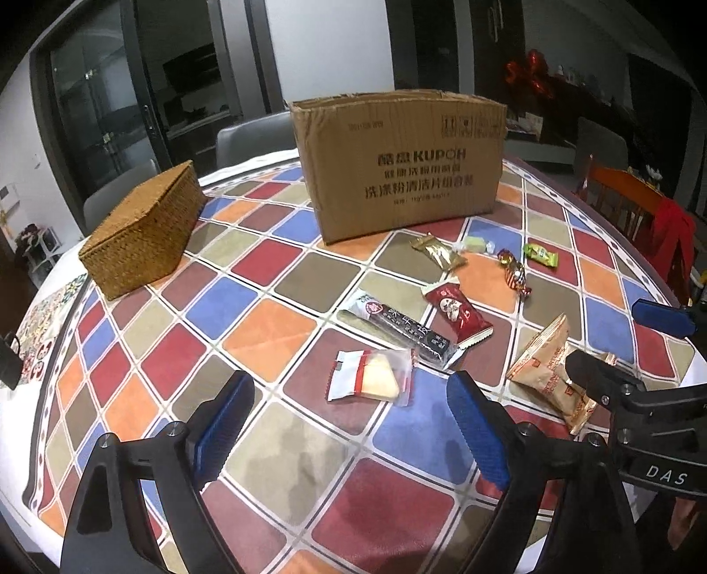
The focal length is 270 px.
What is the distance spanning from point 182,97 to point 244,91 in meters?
2.420

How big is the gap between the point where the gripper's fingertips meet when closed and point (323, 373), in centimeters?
7.3

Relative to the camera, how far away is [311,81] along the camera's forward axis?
3.367 feet

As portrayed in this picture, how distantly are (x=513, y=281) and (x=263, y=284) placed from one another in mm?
248

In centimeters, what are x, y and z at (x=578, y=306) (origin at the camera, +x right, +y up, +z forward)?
(23.0, -0.7, 20.3)

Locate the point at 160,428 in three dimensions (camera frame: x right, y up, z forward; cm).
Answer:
(-16.1, -10.8, 17.0)

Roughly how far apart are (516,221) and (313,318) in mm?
290

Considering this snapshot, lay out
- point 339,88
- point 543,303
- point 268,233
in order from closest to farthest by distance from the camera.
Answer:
point 543,303 → point 268,233 → point 339,88

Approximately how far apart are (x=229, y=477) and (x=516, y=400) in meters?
0.210

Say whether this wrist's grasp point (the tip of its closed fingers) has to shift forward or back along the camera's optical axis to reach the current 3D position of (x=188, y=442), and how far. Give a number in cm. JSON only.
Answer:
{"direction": "back", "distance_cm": 6.7}

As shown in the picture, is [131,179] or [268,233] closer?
[268,233]

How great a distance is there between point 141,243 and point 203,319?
15.1 centimetres

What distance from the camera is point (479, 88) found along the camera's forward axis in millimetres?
1716

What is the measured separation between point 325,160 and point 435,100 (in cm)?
12.4

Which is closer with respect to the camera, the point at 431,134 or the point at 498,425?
the point at 498,425

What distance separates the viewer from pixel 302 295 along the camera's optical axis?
25.4cm

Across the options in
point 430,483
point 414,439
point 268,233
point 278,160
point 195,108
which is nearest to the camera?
point 430,483

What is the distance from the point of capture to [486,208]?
0.310m

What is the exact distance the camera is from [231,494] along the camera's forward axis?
0.137m

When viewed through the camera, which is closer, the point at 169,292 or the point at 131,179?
the point at 169,292

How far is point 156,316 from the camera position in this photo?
0.856ft

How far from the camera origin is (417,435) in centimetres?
15.8

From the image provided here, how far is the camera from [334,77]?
3.379 ft

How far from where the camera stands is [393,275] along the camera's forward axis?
0.259 m

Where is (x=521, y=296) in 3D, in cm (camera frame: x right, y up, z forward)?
(16.3, 0.4, 22.3)

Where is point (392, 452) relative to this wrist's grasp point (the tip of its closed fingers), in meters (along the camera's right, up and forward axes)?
(0.027, -0.062, 0.022)

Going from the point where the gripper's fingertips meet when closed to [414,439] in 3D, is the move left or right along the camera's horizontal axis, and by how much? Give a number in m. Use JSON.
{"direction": "right", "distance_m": 0.041}
